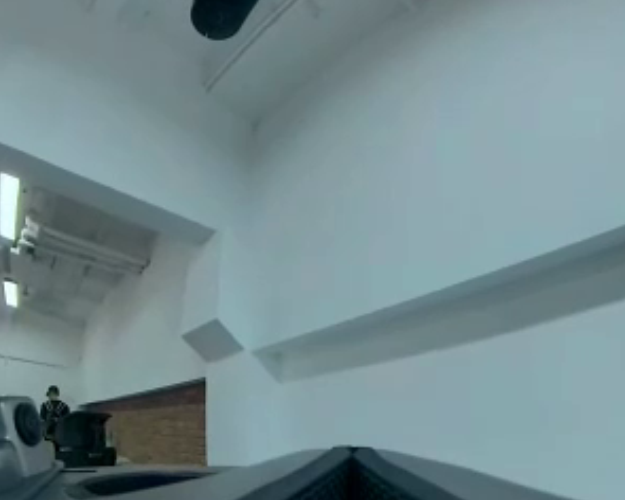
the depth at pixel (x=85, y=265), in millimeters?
The distance from the camera to pixel (x=85, y=265) is 3686mm.
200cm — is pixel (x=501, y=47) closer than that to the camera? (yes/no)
Yes.
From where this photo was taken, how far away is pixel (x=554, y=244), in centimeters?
Pixel (x=554, y=244) lies at roughly 71.5cm from the camera.
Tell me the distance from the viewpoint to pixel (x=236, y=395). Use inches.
From where the picture was taken, pixel (x=236, y=395) is about 55.4in away.
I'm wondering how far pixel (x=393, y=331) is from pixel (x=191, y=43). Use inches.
From pixel (x=191, y=43) to pixel (x=393, y=331) it is 84.2in.
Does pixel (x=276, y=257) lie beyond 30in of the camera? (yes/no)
Yes.
